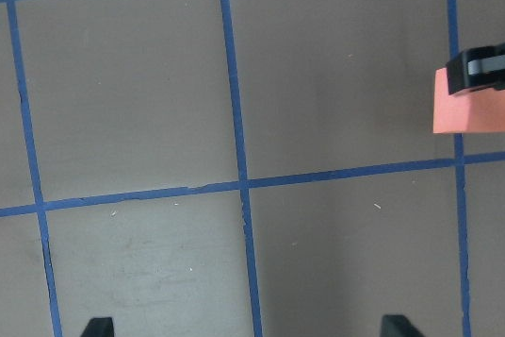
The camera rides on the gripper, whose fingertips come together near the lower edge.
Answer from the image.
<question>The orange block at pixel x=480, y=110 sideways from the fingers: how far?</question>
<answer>20.8cm to the right</answer>
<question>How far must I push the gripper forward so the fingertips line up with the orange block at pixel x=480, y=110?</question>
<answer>23.8cm</answer>
